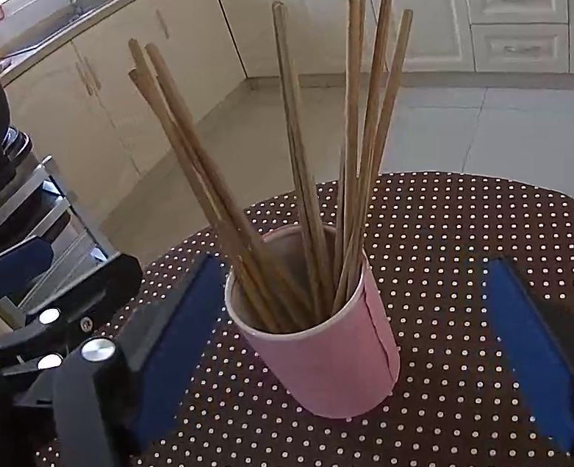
Q1. Measure the straight-line distance from the round brown polka-dot table near (x=502, y=240) to the pink paper cup near (x=333, y=354). A rough figure will do. Say it as you would aloud.
A1. Eighteen centimetres.

Q2. i need the depth for the round brown polka-dot table near (x=502, y=240)
A rough figure will do. Say it as you would aloud.
A2. Thirty-one centimetres.

Q3. distance from camera to the pink paper cup near (x=333, y=354)? A rough figure will do. Say it as you would aloud.
A3. Twenty-one centimetres.

